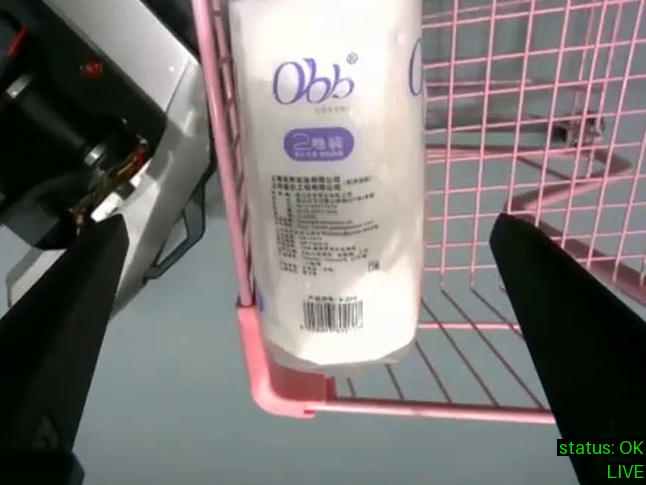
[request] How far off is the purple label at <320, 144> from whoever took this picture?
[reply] 16 cm
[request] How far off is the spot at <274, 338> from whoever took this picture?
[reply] 22 cm
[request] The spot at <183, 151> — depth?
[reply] 69 cm
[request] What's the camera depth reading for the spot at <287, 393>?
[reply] 27 cm
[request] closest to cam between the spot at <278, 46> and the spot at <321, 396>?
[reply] the spot at <278, 46>
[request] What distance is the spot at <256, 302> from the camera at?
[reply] 23 cm
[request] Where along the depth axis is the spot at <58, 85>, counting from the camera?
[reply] 65 cm
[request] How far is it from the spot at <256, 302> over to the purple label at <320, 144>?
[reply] 10 cm
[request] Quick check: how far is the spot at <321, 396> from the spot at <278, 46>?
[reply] 20 cm
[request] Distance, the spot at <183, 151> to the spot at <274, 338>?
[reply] 54 cm
